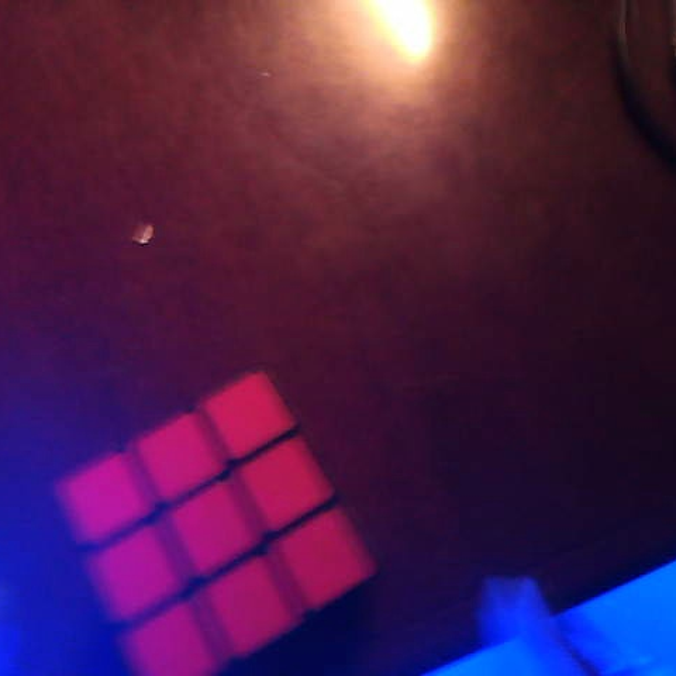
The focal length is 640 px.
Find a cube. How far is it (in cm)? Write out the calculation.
Location: (247, 411)
Opposite edges: (219, 431), (279, 395)
Span in the image = √((279 − 219)² + (431 − 395)²) = 70 px
Actual span ≈ 1.7 cm
Depth = focal length × actual span / span in the image = 640 × 1.7 / 70 = 15.5 cm
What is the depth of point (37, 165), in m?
0.253
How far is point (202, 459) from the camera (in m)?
0.157
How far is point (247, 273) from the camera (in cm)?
23.6
